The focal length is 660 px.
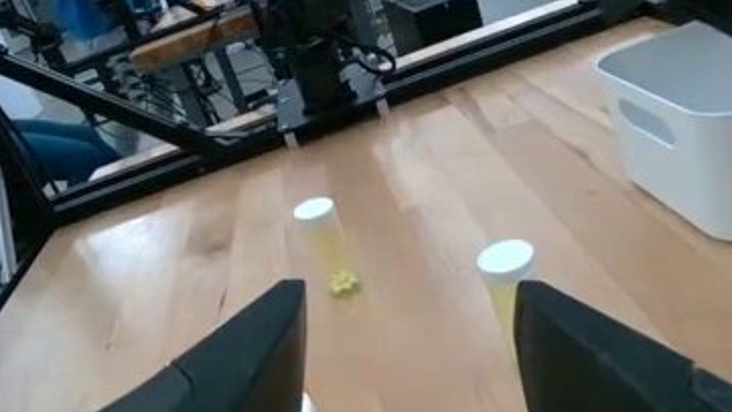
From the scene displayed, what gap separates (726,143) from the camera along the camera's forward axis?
31.3 centimetres

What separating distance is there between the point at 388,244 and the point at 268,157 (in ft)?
0.879

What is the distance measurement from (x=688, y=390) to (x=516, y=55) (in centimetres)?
65.3

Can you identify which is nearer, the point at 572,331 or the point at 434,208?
the point at 572,331

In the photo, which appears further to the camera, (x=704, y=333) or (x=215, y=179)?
(x=215, y=179)

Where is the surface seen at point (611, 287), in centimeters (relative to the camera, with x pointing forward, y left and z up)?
(33.5, -12.3, -4.1)

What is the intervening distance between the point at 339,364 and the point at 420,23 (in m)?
1.854

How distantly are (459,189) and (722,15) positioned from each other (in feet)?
0.640

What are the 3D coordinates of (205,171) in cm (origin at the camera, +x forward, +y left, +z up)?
(68.7, 16.7, 3.6)

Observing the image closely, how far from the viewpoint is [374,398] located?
314 mm

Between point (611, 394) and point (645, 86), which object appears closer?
point (611, 394)

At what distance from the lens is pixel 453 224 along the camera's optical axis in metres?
0.433

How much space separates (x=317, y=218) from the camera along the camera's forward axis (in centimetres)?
39.8

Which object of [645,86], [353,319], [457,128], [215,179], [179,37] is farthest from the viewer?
[179,37]

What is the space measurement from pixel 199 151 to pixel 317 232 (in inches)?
12.88

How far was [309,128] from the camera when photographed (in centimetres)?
67.3

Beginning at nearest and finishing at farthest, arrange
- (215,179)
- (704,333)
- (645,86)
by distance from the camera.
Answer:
(704,333) → (645,86) → (215,179)

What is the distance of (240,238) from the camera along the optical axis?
0.525 meters

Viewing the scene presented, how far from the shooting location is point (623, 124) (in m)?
0.397

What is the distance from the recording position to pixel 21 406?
41.8 cm

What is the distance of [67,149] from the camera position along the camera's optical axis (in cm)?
202.1

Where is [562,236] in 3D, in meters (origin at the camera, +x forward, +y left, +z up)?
(0.385, -0.114, -0.018)

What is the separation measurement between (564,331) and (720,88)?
411 mm
